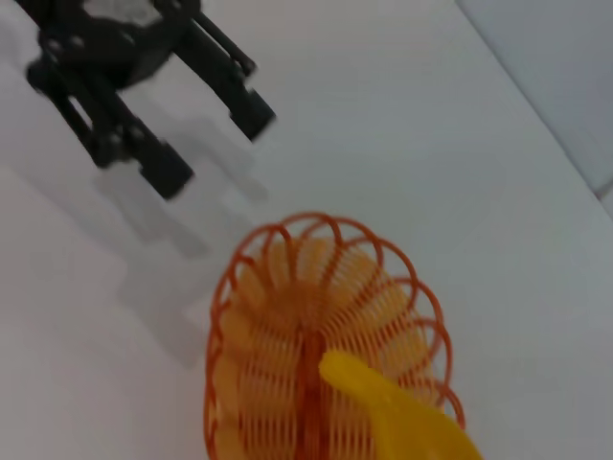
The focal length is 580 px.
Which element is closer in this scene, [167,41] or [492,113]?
[167,41]

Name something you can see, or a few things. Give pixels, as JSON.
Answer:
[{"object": "basket", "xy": [326, 345]}]

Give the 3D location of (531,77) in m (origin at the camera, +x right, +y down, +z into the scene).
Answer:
(0.193, -0.135, 0.514)

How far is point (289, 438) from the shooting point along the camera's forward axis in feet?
0.92

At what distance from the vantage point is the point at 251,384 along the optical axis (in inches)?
11.26

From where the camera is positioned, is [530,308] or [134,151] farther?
[530,308]

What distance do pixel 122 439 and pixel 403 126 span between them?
295 mm

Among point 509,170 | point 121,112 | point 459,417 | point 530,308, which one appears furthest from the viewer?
point 509,170

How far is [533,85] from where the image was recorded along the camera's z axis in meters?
0.51

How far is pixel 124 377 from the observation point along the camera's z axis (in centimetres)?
28.0

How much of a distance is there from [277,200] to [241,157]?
0.04 m

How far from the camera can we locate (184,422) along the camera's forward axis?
0.906ft

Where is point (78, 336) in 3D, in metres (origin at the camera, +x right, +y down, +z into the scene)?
(-0.113, 0.052, 0.285)

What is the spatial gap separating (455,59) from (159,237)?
0.32 metres

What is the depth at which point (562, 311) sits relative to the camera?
1.257ft

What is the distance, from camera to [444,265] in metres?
0.38

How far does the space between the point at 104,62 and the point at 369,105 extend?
26.2 centimetres

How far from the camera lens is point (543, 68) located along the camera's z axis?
50.1cm
